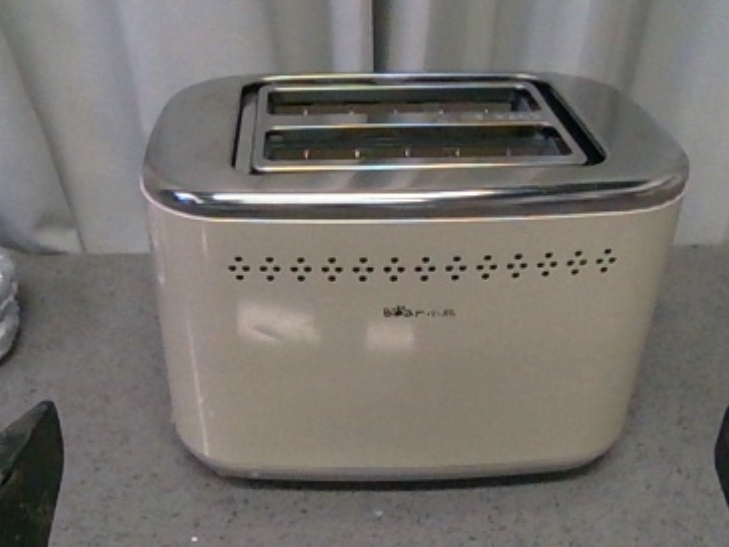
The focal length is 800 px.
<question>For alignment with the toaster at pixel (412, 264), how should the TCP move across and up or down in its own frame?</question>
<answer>3.6 centimeters right, 11.0 centimeters down</answer>
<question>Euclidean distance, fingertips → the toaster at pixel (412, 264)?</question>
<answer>Roughly 24.7 centimeters</answer>
